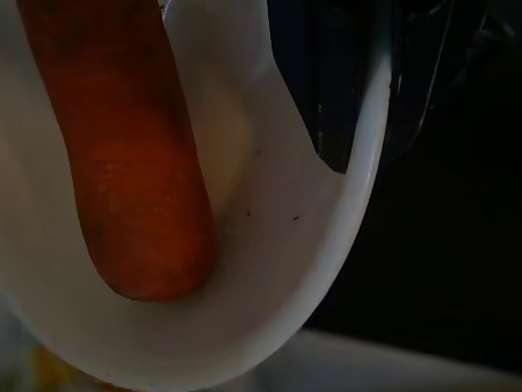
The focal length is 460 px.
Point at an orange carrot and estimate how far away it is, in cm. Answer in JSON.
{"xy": [121, 111], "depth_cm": 10.3}
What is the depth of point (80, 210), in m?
0.109
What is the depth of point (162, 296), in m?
0.114
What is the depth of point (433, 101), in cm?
7.0
